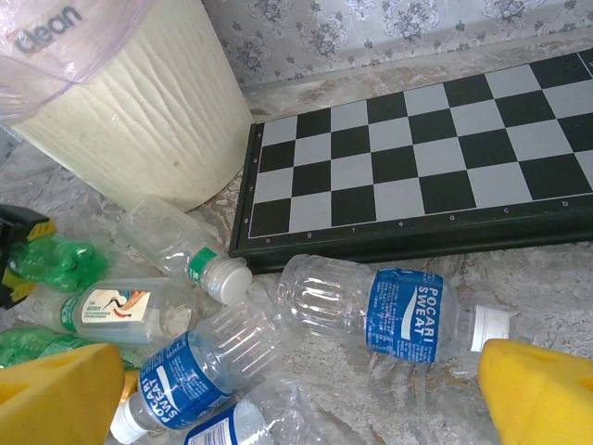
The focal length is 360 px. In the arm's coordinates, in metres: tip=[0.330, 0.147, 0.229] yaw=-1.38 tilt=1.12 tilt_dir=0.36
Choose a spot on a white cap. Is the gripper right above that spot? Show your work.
White cap: pixel (493, 322)
Where the gripper would land: (390, 436)
Error right in the image ≈ 0.077 m
Error up in the image ≈ 0.061 m
Image right, in the arm's axes = (cos(yaw), sin(yaw)) = (cos(-1.38), sin(-1.38)) = (0.190, -0.982)
Image up, in the arm's axes = (-sin(yaw), cos(yaw)) = (0.982, 0.190)
Move = error right × image right + error up × image up = 0.077 × (0.190, -0.982) + 0.061 × (0.982, 0.190) = (0.075, -0.064) m
New position = tip + move = (0.330, 0.147) + (0.075, -0.064) = (0.405, 0.083) m
Distance to move = √(0.075² + (-0.064)²) = 0.099 m
Lined up (within 0.02 m)? 0.099 ≥ 0.02, so no
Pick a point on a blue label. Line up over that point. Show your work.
Blue label: pixel (404, 301)
Where the gripper would land: (390, 436)
Error right in the image ≈ 0.024 m
Error up in the image ≈ 0.076 m
Image right, in the arm's axes = (cos(yaw), sin(yaw)) = (cos(-1.38), sin(-1.38)) = (0.190, -0.982)
Image up, in the arm's axes = (-sin(yaw), cos(yaw)) = (0.982, 0.190)
Move = error right × image right + error up × image up = 0.024 × (0.190, -0.982) + 0.076 × (0.982, 0.190) = (0.079, -0.009) m
New position = tip + move = (0.330, 0.147) + (0.079, -0.009) = (0.409, 0.138) m
Distance to move = √(0.079² + (-0.009)²) = 0.080 m
Already lined up (within 0.02 m)? 0.080 ≥ 0.02, so no
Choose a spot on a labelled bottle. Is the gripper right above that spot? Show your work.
Labelled bottle: pixel (161, 232)
Where the gripper would land: (390, 436)
Error right in the image ≈ -0.194 m
Error up in the image ≈ 0.185 m
Image right, in the arm's axes = (cos(yaw), sin(yaw)) = (cos(-1.38), sin(-1.38)) = (0.190, -0.982)
Image up, in the arm's axes = (-sin(yaw), cos(yaw)) = (0.982, 0.190)
Move = error right × image right + error up × image up = -0.194 × (0.190, -0.982) + 0.185 × (0.982, 0.190) = (0.145, 0.226) m
New position = tip + move = (0.330, 0.147) + (0.145, 0.226) = (0.475, 0.373) m
Distance to move = √(0.145² + 0.226²) = 0.269 m
Lined up (within 0.02 m)? 0.269 ≥ 0.02, so no
